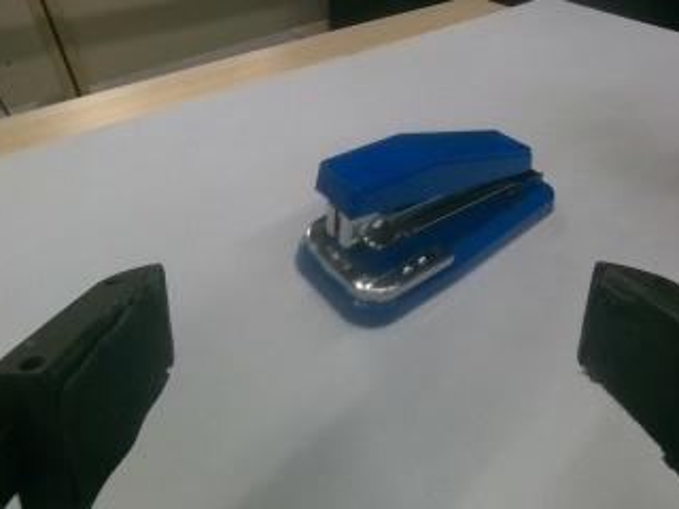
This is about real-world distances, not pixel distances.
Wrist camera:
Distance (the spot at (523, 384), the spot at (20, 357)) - 159 millimeters
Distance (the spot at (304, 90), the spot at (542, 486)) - 285 millimeters
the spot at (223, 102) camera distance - 318 millimeters
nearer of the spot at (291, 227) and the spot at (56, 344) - the spot at (56, 344)
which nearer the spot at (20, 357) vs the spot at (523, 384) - the spot at (20, 357)
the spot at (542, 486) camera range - 145 millimeters
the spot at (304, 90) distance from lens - 335 millimeters
